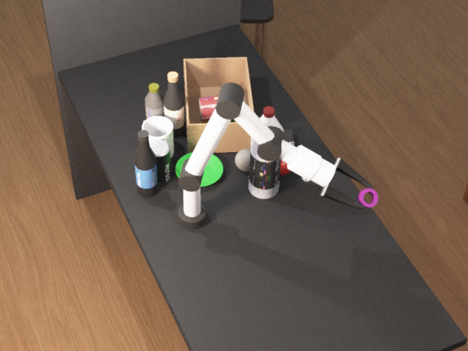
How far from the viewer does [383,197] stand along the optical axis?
338.5 cm

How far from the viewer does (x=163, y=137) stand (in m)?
2.525

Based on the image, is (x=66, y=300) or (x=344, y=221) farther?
(x=66, y=300)

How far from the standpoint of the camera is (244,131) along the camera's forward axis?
2573mm

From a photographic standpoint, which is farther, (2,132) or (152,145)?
(2,132)

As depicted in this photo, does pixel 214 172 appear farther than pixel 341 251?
Yes

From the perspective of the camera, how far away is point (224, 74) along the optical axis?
2.793m

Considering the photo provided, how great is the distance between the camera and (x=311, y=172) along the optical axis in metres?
2.207

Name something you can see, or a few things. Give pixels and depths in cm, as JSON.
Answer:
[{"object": "ball", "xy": [243, 159], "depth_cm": 253.5}]

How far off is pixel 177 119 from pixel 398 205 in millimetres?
1136

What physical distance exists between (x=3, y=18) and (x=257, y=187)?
2.122 m

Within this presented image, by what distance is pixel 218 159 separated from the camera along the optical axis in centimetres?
258.4

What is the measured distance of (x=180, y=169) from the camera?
8.406ft

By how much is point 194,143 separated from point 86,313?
2.622 feet

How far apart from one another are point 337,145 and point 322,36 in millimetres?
711

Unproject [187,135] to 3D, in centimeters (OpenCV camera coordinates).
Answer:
(-13.8, -11.8, 257.2)

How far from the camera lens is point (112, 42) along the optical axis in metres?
2.880

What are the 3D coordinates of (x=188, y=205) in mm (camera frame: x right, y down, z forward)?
(-125, 83, 2381)
